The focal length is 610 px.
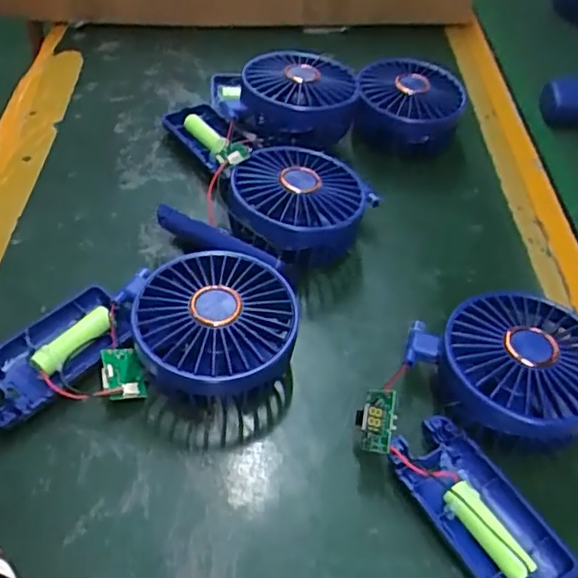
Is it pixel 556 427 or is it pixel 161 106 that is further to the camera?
pixel 161 106

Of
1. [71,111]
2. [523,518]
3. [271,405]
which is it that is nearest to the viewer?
[523,518]

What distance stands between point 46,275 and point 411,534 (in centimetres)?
26.1

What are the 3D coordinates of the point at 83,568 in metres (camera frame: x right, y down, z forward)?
(-0.092, 0.125, 0.274)

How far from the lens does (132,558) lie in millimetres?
278

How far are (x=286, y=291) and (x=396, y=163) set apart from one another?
209 millimetres

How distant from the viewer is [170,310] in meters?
0.319

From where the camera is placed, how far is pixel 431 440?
0.327m

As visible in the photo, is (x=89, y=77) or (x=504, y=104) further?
(x=504, y=104)

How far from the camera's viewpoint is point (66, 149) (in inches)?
18.13

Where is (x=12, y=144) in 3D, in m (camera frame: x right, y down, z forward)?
(-0.209, -0.110, 0.463)

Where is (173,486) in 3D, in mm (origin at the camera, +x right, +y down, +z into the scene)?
(-57, 97, 301)

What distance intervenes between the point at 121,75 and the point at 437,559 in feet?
1.496

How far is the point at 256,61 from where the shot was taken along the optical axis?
1.508ft

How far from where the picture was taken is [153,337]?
31.5 centimetres

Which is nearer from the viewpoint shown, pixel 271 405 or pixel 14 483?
pixel 14 483

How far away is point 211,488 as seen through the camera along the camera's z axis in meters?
0.302

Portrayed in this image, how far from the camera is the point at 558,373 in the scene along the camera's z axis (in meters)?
0.311

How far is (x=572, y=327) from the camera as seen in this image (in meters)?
0.332

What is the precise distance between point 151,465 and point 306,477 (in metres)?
0.079

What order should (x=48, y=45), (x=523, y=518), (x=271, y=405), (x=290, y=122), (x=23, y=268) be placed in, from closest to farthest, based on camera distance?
(x=523, y=518) < (x=271, y=405) < (x=23, y=268) < (x=290, y=122) < (x=48, y=45)

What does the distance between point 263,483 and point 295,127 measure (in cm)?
25.5

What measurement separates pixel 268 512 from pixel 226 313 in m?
0.101
